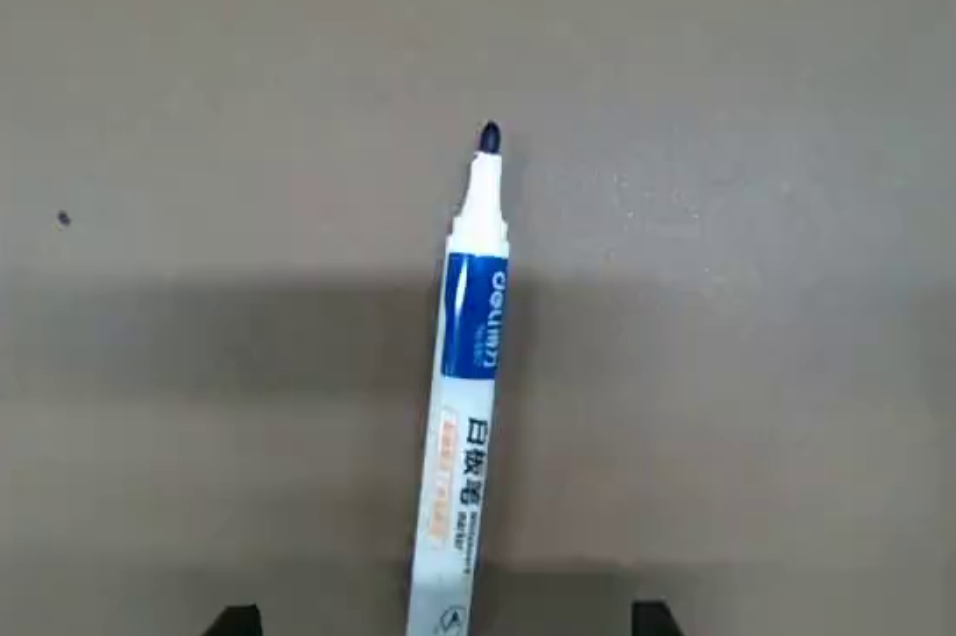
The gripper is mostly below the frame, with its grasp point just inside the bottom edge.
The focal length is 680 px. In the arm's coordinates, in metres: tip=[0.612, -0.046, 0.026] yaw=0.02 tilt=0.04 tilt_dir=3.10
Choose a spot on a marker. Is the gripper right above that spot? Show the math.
Marker: pixel (462, 426)
Going straight down, the gripper lands at: (456, 596)
Offset right in the picture ≈ 0.002 m
Offset up in the picture ≈ 0.042 m
Picture right, in the arm's axes = (cos(yaw), sin(yaw)) = (cos(0.02), sin(0.02)) = (1.000, 0.020)
Picture up, in the arm's axes = (-sin(yaw), cos(yaw)) = (-0.020, 1.000)
Move = offset right × picture right + offset up × picture up = 0.002 × (1.000, 0.020) + 0.042 × (-0.020, 1.000) = (0.001, 0.042) m
Goal = tip + move = (0.612, -0.046) + (0.001, 0.042) = (0.613, -0.004) m
Length of the move = √(0.001² + 0.042²) = 0.042 m
Lined up (within 0.02 m)? 0.042 ≥ 0.02, so no
